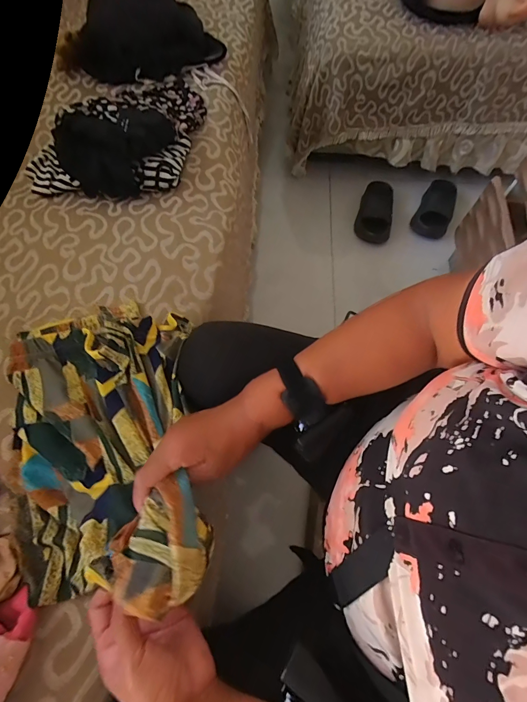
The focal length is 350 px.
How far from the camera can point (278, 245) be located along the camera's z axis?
1.374 metres

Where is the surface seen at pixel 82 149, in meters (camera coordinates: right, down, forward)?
(-0.291, -0.324, 0.558)

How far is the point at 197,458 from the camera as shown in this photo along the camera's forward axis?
32.7cm

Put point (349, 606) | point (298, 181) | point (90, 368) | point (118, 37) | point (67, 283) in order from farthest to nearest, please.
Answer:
point (298, 181), point (118, 37), point (67, 283), point (90, 368), point (349, 606)

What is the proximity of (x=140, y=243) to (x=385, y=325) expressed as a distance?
0.413 metres

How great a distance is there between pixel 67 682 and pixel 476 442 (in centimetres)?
43.4

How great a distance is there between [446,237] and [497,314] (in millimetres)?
1079

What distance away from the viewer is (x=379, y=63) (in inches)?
32.60

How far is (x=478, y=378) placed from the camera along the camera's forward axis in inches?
10.33

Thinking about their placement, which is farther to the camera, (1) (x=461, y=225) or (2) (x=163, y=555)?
(1) (x=461, y=225)

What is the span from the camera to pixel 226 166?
0.668 metres

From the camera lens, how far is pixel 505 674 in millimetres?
180

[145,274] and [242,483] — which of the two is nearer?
[145,274]

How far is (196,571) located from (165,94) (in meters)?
0.815

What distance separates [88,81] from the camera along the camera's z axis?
75.1 centimetres

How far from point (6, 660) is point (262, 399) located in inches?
12.71

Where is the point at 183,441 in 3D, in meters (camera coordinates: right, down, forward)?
(-0.075, 0.085, 0.327)

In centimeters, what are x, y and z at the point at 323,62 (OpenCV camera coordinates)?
(14.9, -71.8, 86.5)

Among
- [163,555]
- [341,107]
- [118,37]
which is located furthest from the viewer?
[341,107]

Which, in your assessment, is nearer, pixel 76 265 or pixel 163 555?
pixel 163 555

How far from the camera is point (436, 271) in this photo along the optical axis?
3.375 feet

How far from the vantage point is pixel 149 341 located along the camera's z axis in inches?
18.09

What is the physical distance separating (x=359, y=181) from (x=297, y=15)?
0.549 meters
